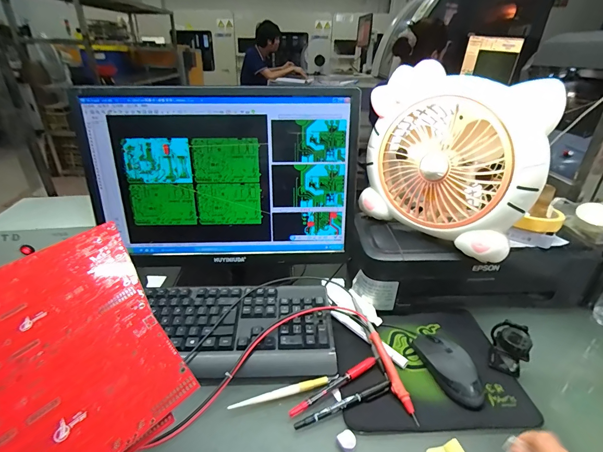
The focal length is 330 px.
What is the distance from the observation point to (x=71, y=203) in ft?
1.95

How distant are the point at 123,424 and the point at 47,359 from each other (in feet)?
0.29

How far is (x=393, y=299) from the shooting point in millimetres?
537

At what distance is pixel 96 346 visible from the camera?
25.1 centimetres

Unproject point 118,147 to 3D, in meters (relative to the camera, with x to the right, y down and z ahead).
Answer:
(-0.275, -0.119, 0.491)

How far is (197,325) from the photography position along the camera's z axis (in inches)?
19.08

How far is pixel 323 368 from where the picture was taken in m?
0.45

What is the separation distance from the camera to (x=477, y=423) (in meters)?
0.40

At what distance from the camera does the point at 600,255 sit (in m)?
0.52

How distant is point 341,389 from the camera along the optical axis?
1.418 ft

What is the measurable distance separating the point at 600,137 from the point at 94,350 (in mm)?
891

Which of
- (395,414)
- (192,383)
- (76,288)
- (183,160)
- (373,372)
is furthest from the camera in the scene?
(183,160)

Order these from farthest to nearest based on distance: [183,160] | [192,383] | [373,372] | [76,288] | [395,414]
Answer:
[183,160], [373,372], [395,414], [76,288], [192,383]

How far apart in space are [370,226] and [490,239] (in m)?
0.19

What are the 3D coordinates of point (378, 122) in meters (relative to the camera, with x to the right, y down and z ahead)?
(0.128, -0.173, 0.543)

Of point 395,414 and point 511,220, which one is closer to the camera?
point 395,414

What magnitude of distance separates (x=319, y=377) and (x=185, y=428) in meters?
0.17

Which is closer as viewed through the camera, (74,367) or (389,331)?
(74,367)

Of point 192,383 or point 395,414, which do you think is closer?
point 192,383

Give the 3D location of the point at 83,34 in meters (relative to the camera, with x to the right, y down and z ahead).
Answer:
(-1.022, -0.896, 1.530)

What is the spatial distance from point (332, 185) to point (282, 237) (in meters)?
0.12

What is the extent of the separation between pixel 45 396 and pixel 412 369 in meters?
0.42

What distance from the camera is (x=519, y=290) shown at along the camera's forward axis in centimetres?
56.1
